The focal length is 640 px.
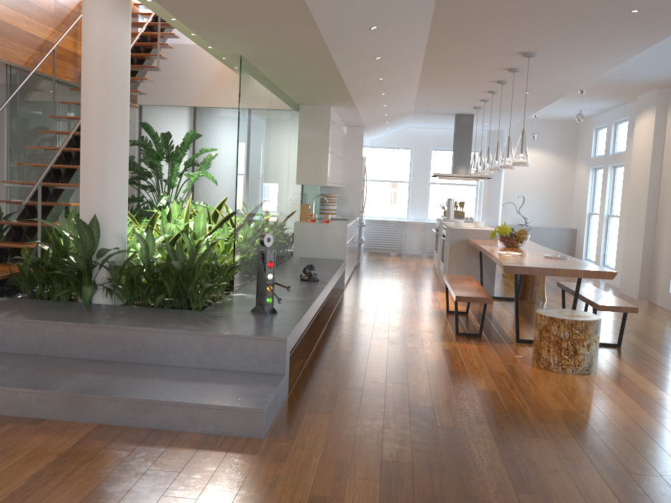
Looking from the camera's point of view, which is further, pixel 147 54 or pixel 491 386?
pixel 147 54

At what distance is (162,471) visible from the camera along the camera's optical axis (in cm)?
275

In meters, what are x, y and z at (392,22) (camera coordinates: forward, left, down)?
(4.45, -0.40, -1.60)

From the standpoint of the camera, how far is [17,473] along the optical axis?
2.67m

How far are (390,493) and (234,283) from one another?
2843 mm

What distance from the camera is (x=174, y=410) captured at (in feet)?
10.5

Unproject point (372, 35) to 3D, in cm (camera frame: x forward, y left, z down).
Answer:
(464, -27, -157)

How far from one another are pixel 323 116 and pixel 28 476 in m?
5.95

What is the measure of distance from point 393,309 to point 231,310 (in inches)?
108

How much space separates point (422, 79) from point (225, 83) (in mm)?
2818

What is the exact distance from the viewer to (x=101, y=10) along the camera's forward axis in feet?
14.1

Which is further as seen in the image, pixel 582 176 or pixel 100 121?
pixel 582 176

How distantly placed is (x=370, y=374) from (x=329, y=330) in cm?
130

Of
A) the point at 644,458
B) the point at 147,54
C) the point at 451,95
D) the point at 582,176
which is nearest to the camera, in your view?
the point at 644,458

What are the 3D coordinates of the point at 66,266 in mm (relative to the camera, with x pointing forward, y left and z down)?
(4512, 1914, 110)

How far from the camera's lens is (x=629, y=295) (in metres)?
8.64

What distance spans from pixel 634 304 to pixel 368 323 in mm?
3938

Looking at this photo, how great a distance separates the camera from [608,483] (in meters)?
2.87

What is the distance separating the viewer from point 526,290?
7835 millimetres

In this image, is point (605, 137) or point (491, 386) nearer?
point (491, 386)

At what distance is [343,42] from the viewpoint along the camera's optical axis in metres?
4.58

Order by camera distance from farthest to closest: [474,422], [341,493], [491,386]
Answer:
1. [491,386]
2. [474,422]
3. [341,493]

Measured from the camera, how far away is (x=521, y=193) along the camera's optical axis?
1217 cm
